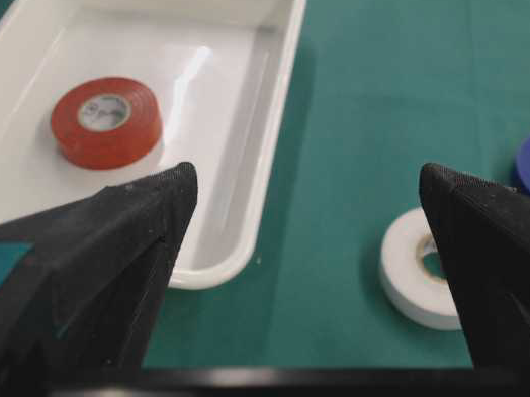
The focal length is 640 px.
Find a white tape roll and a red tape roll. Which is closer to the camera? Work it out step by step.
White tape roll: pixel (422, 296), depth ≈ 36.9 cm
Red tape roll: pixel (106, 124), depth ≈ 44.5 cm
Compare the depths: 36.9 < 44.5
Closer: white tape roll
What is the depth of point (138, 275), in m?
0.138
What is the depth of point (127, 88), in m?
0.463
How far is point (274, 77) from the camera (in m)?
0.468
